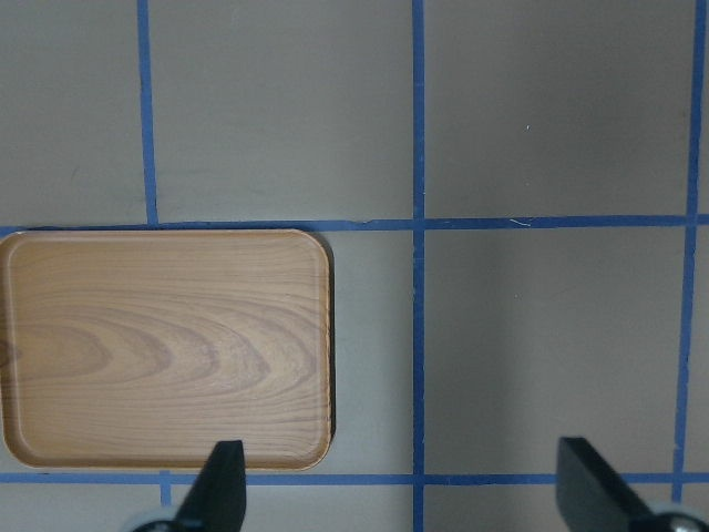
What's the z-distance of the surface at (404, 227) from the camera? 46.7 centimetres
What distance separates the surface at (546, 146) from the camera? 45.7 centimetres
Between the surface at (546, 146) and the surface at (404, 227), what's the distance? 14.4 centimetres
Estimate the true distance between the surface at (145, 442) and the surface at (412, 262). 30.6 centimetres
How far apart are the surface at (312, 142) and the surface at (338, 286) in real space, point to point? 13.2 centimetres
how far away is the surface at (501, 349) from the camera in this shot 47.4 centimetres
Guess how far the surface at (412, 262) is from the lens. 47.0 centimetres
